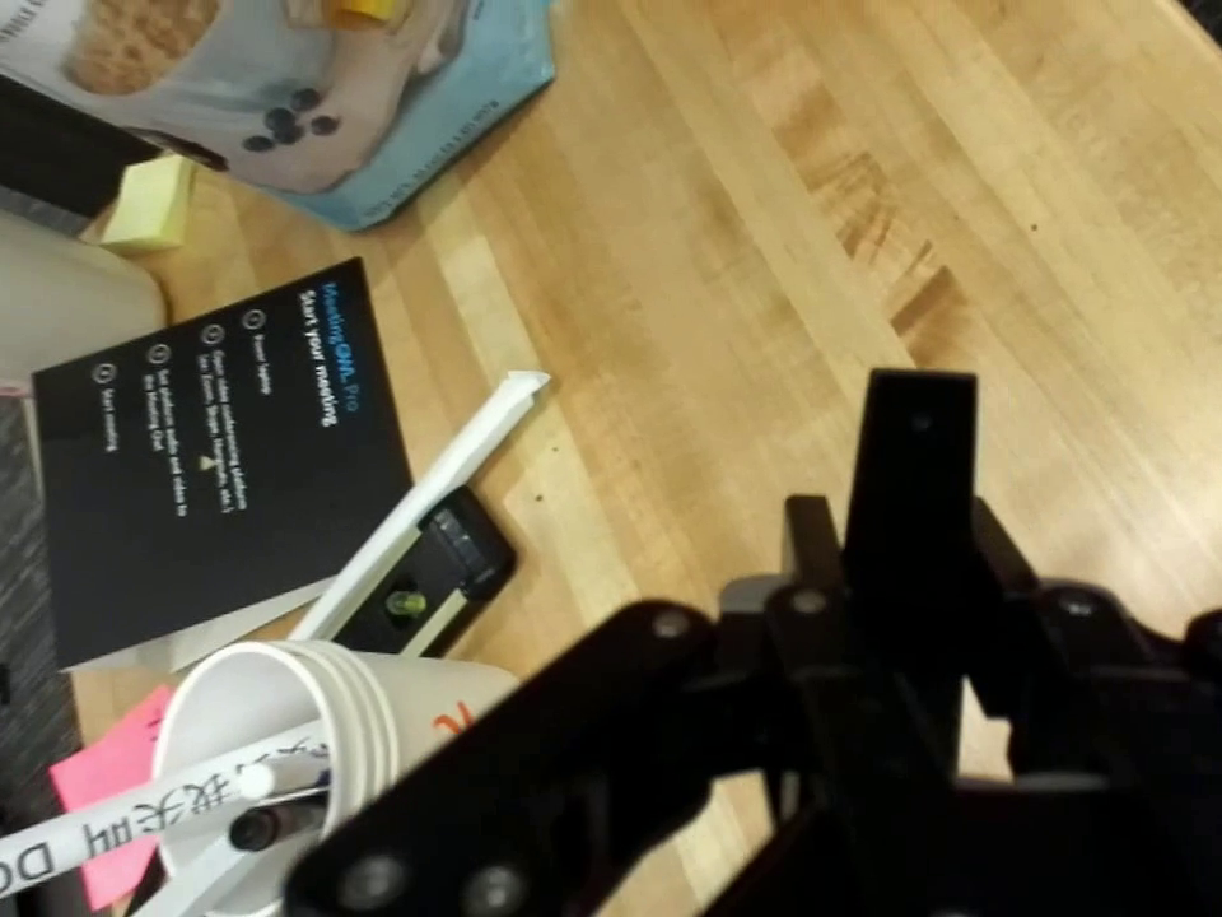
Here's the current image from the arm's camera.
For the black leaflet, the width is 17.1 centimeters.
